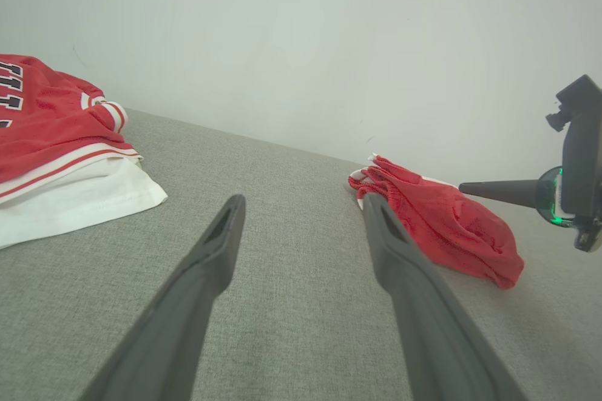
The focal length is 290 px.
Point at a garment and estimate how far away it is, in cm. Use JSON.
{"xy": [446, 238], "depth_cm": 28.2}
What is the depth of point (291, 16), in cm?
51.6
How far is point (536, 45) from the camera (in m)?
0.564
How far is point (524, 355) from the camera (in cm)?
23.9
